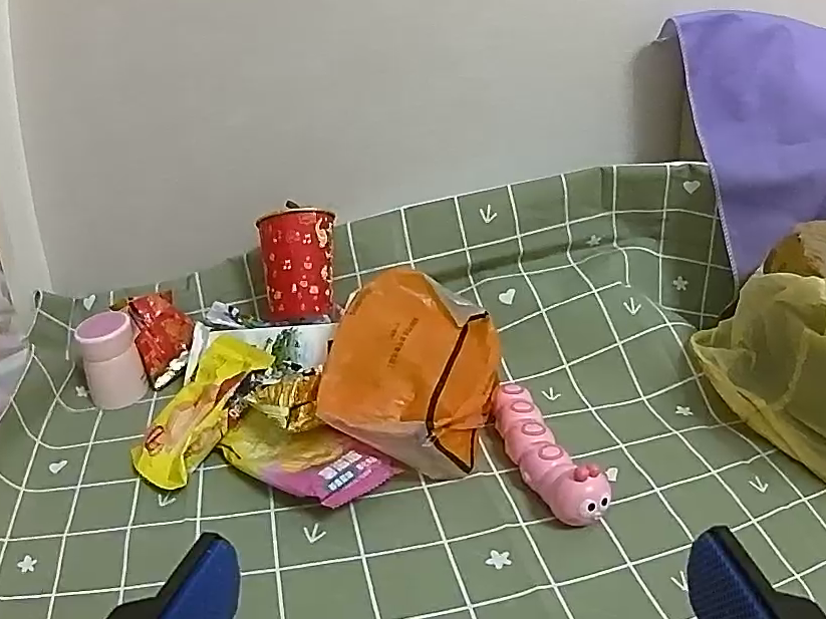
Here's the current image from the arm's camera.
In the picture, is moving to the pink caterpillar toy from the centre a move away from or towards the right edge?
towards
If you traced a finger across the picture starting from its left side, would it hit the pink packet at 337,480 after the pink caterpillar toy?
no
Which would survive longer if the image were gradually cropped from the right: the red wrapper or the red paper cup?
the red wrapper
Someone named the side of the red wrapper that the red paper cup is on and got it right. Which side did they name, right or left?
right
